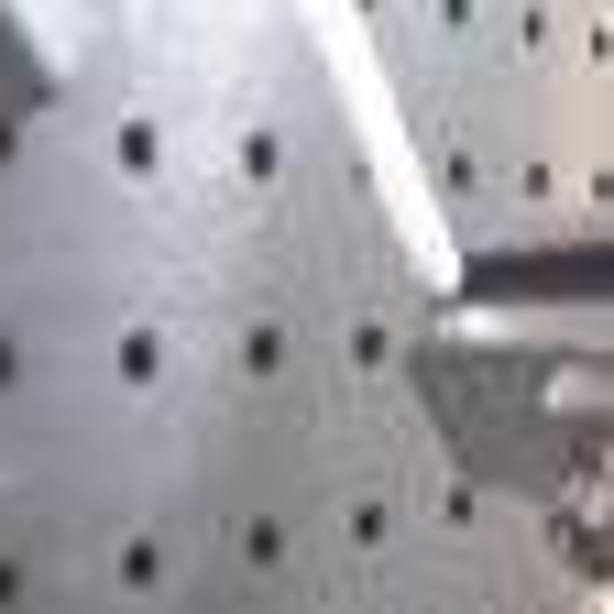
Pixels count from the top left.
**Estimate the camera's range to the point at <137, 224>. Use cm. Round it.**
17 centimeters

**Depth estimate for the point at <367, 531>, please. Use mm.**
213 millimeters

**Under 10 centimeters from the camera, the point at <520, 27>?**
no

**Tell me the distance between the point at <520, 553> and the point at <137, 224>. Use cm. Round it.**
10 centimeters

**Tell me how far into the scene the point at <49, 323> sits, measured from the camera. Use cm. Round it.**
17 centimeters

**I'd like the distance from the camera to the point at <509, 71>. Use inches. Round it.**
9 inches

